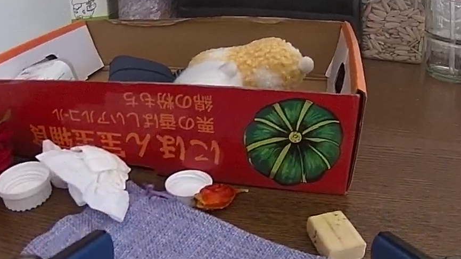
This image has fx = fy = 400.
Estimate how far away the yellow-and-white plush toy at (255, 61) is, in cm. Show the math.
Real size ≈ 10.1 cm
Opposite edges: (193, 58), (313, 65)
Size in pixels = √((313 − 193)² + (65 − 58)²) = 120 px
Distance from the camera = focal length × real size ÷ size in pixels = 400 × 10.1 ÷ 120 = 33.7 cm
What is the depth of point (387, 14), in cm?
50.0
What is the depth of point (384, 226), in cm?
22.1
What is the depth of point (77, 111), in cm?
25.6
